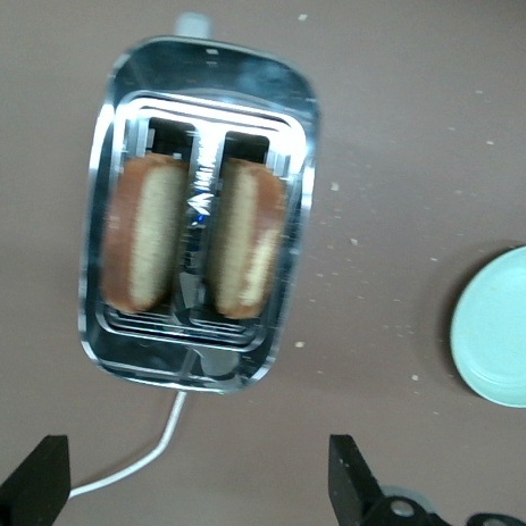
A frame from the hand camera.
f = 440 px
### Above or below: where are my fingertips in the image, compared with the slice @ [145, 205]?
The fingertips appear below the slice @ [145, 205] in the image.

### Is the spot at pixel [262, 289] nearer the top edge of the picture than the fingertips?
Yes.

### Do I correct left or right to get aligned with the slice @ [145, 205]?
Pretty sure it's left.

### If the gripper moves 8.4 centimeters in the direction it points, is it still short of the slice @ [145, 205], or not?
yes

